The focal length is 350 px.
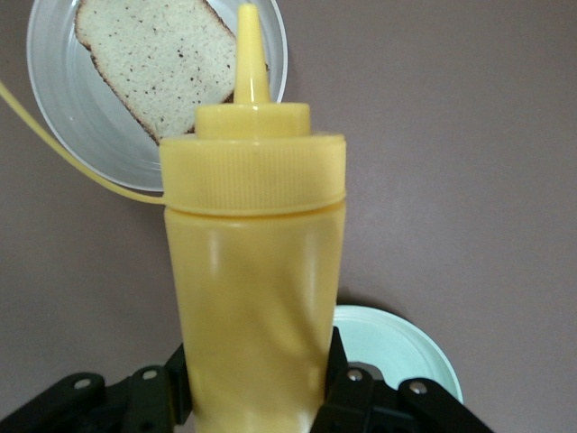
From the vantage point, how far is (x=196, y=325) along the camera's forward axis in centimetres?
11.1

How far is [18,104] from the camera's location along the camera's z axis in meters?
0.290

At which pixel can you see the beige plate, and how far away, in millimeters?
[64, 107], 276 millimeters

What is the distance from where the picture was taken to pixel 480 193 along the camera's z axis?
0.296m

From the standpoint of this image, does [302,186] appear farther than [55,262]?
No

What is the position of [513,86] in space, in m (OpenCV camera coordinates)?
(0.184, -0.109, 0.286)

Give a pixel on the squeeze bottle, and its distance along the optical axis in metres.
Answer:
(255, 271), 0.097 metres

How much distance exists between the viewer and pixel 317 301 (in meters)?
0.110

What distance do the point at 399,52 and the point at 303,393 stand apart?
0.888 ft

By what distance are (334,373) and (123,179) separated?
9.07 inches

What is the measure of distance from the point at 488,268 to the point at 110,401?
0.301 metres

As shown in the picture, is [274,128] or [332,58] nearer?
[274,128]

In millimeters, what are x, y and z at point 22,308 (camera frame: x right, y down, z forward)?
(-243, 81, 313)

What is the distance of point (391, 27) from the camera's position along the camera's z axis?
0.282 meters

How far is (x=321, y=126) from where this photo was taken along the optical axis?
29.1 centimetres

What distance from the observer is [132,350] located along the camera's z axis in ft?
1.036

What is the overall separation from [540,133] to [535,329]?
171 mm

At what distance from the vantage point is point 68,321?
314 millimetres

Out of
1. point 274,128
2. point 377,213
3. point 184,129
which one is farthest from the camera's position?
point 377,213
